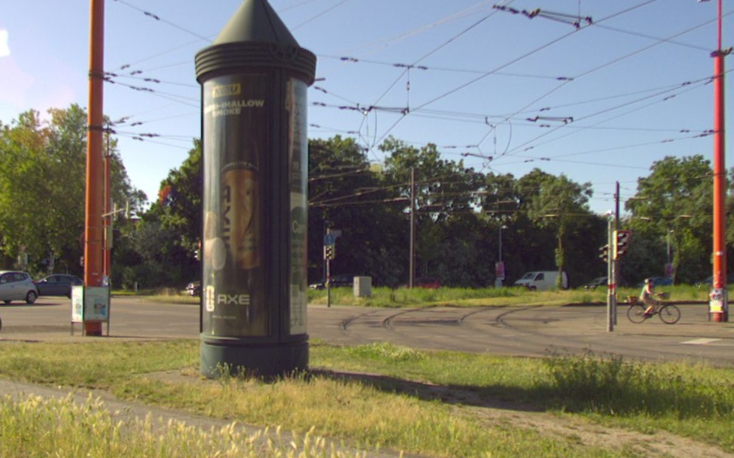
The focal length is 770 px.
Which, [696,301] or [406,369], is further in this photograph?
[696,301]

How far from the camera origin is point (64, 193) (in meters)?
70.3

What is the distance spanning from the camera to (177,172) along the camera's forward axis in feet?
203

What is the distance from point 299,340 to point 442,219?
6542 centimetres

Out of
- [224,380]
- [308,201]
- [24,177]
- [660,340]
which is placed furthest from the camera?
[24,177]

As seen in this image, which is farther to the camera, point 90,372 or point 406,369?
point 406,369

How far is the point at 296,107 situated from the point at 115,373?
4449mm

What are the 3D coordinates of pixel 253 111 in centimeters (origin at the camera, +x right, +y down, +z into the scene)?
(-150, -152, 1018)

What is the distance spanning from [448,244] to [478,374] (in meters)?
66.4

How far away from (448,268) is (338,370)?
65.7 meters

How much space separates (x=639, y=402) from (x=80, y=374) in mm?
6914

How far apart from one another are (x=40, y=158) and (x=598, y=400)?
251 ft

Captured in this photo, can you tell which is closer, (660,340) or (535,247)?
(660,340)

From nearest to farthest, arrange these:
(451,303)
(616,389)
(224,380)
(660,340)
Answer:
(616,389) → (224,380) → (660,340) → (451,303)

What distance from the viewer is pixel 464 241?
258ft

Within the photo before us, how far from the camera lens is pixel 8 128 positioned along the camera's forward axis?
71.9m

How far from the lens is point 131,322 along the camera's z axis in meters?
27.0

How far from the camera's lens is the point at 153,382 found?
380 inches

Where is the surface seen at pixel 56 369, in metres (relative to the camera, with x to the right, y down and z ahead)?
(-4.55, 2.01, 10.83)

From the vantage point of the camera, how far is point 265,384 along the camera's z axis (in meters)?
9.59

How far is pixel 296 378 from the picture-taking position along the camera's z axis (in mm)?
9073

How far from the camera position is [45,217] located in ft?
223

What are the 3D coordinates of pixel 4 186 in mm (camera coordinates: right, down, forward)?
(-33071, -3797, 67349)
